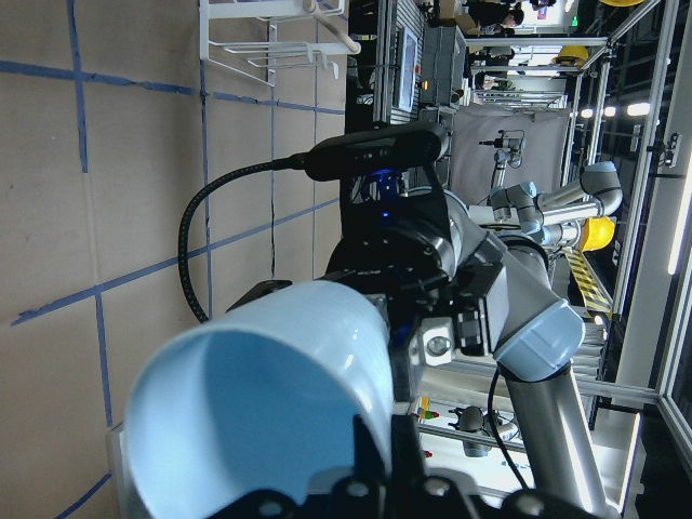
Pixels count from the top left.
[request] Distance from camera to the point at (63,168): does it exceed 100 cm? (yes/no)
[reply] no
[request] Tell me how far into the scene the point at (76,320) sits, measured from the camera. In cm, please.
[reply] It's roughly 56.8 cm from the lens.
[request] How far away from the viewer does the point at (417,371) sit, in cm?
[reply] Approximately 19.7 cm.
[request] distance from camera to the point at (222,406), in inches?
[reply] Estimated at 7.2 in.
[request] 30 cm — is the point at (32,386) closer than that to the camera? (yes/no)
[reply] no
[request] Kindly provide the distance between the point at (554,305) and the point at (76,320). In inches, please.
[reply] About 19.9 in apart.
